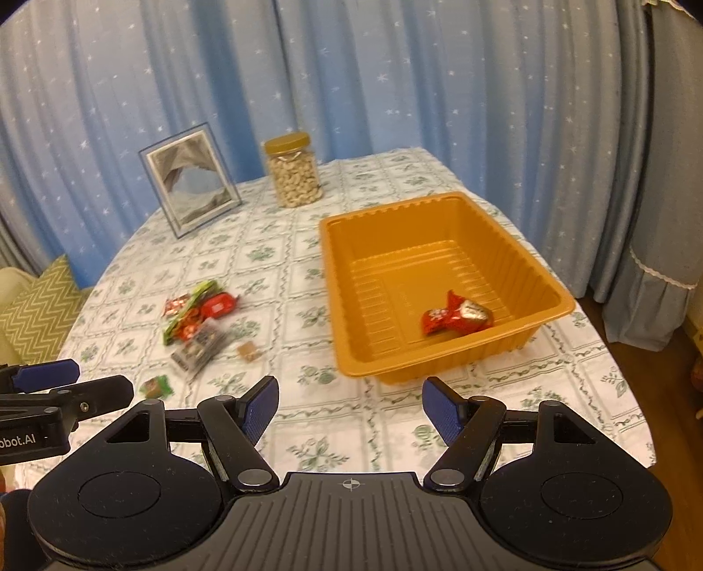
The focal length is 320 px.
The point at (149, 90): more than 27 centimeters from the lens or not? Write 1 for yes and 0 for no.
Answer: 1
Out of the point at (205, 379) and the point at (307, 420), which is closer in?
Answer: point at (307, 420)
If I'm looking through this camera, how far away is the point at (619, 411)? (in cm)
Answer: 21.0
